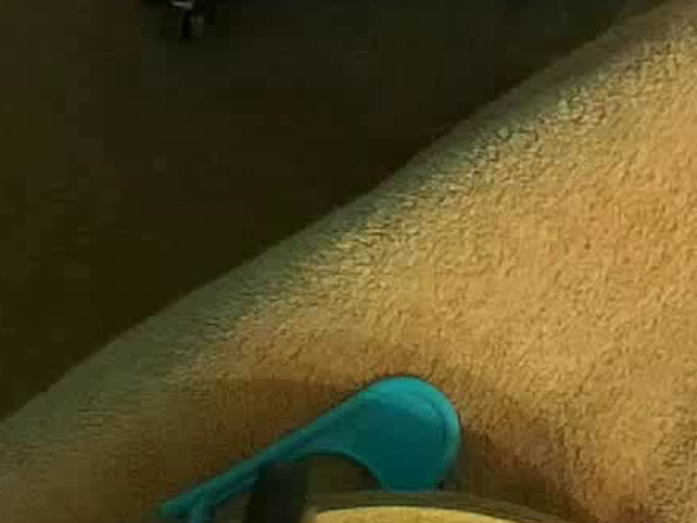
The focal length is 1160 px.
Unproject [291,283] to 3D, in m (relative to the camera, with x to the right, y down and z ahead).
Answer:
(-0.021, 0.009, 0.433)

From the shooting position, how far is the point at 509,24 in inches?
43.66

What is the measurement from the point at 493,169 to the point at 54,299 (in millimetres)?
752

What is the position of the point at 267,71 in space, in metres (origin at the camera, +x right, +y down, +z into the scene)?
(-0.074, -0.174, 1.106)

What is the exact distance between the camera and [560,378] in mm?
446

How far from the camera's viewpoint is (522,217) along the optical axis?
0.437m

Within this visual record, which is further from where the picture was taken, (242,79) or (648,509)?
(242,79)

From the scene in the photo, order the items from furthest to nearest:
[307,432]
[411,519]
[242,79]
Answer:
[242,79] > [307,432] > [411,519]

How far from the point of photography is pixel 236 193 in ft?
3.652

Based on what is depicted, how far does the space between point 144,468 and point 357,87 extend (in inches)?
28.90

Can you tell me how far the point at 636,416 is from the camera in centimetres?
45.0

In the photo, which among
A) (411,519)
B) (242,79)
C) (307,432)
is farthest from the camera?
(242,79)

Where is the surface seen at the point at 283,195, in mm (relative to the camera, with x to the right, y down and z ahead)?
(-61, -61, 1116)

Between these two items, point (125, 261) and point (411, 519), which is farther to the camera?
point (125, 261)

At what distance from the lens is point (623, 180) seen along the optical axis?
439 mm

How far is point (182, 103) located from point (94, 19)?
0.348 feet

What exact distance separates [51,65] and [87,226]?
0.148 m

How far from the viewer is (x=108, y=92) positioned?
1.098 metres

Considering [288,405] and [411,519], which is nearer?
[411,519]

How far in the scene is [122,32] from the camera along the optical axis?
3.590 feet

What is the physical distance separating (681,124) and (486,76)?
688 mm

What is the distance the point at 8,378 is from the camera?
3.636 feet

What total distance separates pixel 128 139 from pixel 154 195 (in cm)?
5.5
